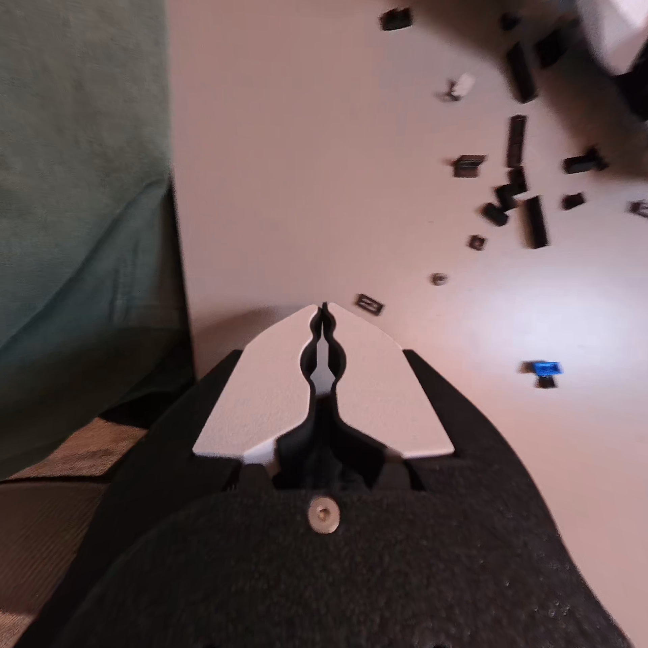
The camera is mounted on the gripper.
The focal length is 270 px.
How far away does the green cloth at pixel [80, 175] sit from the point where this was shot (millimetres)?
Roughly 119 mm from the viewpoint.

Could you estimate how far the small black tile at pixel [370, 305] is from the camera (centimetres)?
Depth: 17.1 cm.

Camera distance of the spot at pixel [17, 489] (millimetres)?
I'd estimate 201 mm.

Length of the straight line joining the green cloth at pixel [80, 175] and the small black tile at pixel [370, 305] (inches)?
About 6.1 in.

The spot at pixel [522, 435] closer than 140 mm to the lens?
No.

